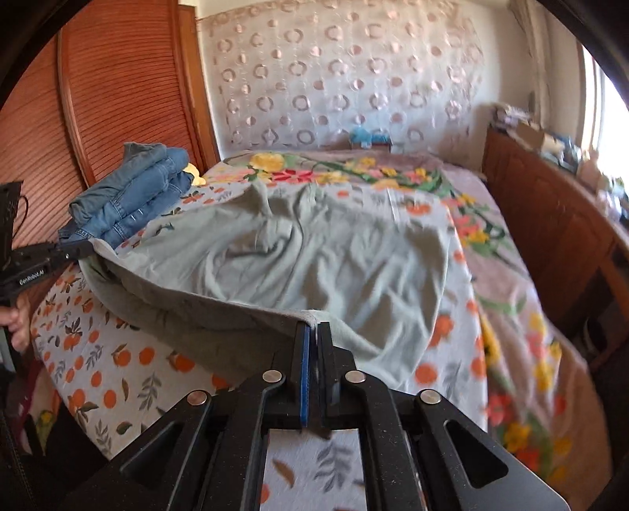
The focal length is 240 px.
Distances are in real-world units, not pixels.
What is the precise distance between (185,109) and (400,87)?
1.55 meters

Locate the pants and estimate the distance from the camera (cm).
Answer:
[315, 244], 24.2 cm

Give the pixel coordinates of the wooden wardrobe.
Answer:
(118, 98)

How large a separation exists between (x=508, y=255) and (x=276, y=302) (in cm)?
77.0

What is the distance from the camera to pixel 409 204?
306 millimetres

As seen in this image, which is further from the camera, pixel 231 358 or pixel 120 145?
pixel 120 145

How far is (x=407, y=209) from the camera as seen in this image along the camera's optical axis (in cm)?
29.6

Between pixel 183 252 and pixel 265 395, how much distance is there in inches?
8.10

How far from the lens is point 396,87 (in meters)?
1.44

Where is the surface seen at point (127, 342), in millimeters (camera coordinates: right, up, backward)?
(-166, -67, -164)

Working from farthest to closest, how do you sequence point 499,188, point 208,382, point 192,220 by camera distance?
1. point 499,188
2. point 192,220
3. point 208,382

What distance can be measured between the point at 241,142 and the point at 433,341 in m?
2.39

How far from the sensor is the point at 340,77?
148.6cm

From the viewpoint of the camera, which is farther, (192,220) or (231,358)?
(192,220)

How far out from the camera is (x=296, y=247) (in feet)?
0.77

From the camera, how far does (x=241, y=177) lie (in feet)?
3.50

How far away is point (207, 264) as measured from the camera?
0.21 meters

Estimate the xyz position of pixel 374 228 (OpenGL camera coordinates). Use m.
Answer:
(0.069, 0.043, -0.262)

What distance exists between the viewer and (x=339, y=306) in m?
0.18
